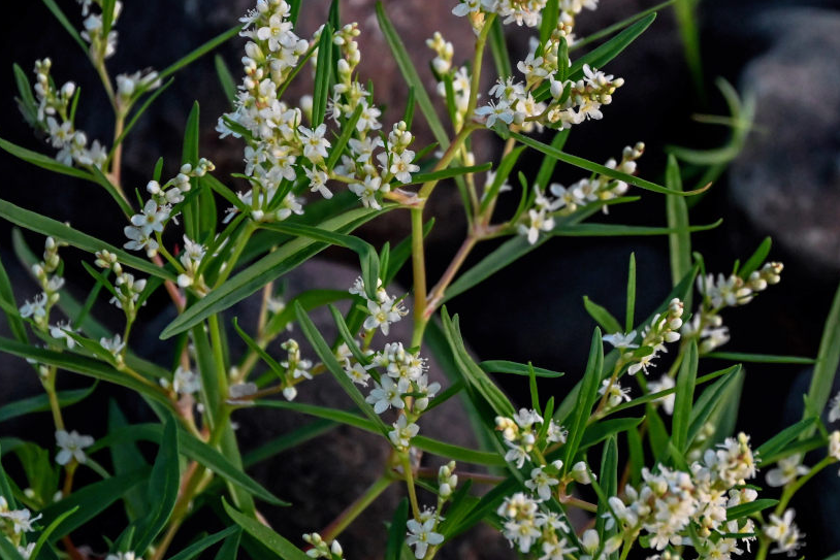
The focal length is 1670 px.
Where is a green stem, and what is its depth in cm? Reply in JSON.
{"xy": [419, 275], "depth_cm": 36.8}
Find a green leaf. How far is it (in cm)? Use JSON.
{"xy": [32, 353], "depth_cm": 36.1}
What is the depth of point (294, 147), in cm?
33.2
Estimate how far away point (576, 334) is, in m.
0.499
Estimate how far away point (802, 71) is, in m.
0.533
